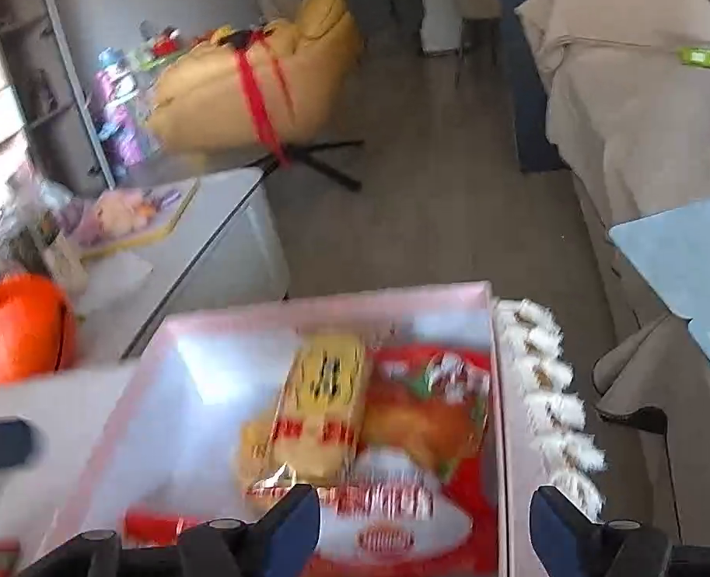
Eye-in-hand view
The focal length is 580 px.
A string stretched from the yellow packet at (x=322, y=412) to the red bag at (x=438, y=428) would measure 6 centimetres.
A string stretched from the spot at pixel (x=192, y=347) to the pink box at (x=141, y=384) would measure 4 centimetres.
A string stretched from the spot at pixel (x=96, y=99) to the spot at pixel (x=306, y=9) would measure 170 centimetres.
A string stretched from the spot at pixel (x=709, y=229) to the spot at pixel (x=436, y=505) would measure 51 centimetres.
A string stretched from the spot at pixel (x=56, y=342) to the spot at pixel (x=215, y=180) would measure 59 centimetres.
